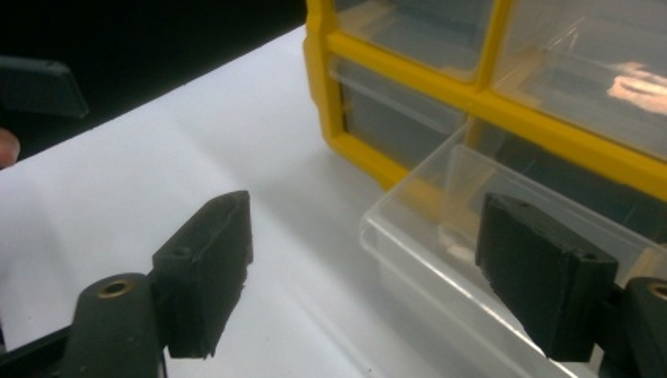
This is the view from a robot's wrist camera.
measured distance the surface at [463, 232] to the surface at [261, 144] = 8.5 inches
depth to the surface at [463, 232] = 10.1 inches
closer to viewer the surface at [327, 307] vs the surface at [450, 44] = the surface at [450, 44]
the surface at [620, 230]/the surface at [545, 183] closer to camera = the surface at [620, 230]
the surface at [241, 52] z-depth = 19.0 inches
Euclidean distance the surface at [327, 307] to the surface at [545, 183] = 6.2 inches
